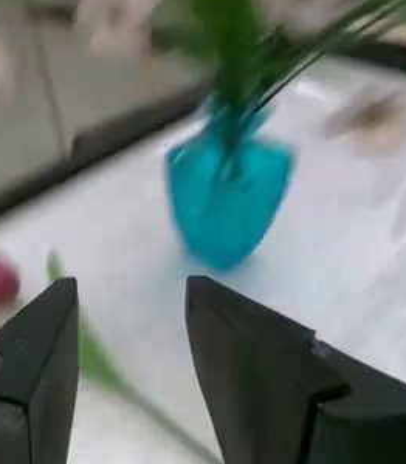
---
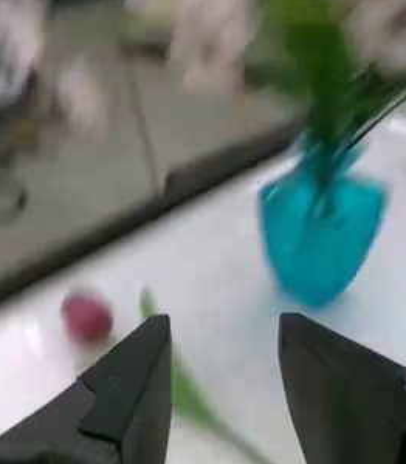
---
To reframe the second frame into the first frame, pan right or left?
right
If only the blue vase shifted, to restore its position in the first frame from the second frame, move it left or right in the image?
left
